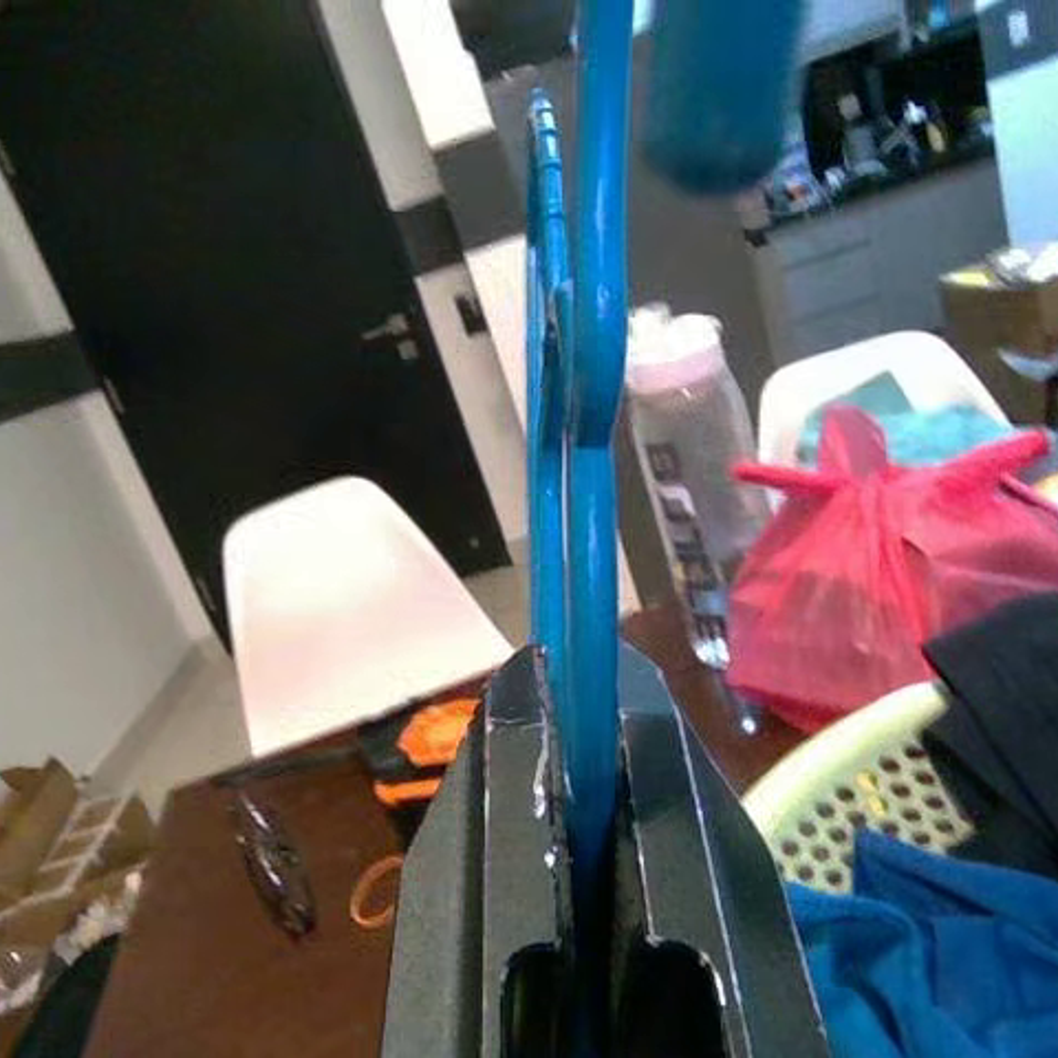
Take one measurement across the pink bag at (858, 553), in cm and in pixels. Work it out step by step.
Actual span ≈ 17.5 cm
Endpoints: (731, 611), (1016, 482)
Span in the image = √((1016 - 731)² + (611 - 482)²) = 313 px
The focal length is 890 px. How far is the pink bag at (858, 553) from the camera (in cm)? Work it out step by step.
Depth = focal length × actual span / span in the image = 890 × 17.5 / 313 = 49.8 cm
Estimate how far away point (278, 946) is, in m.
0.47
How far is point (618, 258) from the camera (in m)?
0.08
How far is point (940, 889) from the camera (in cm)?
28.3
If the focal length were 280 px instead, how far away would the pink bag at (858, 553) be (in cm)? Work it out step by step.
Depth = focal length × actual span / span in the image = 280 × 17.5 / 313 = 15.7 cm
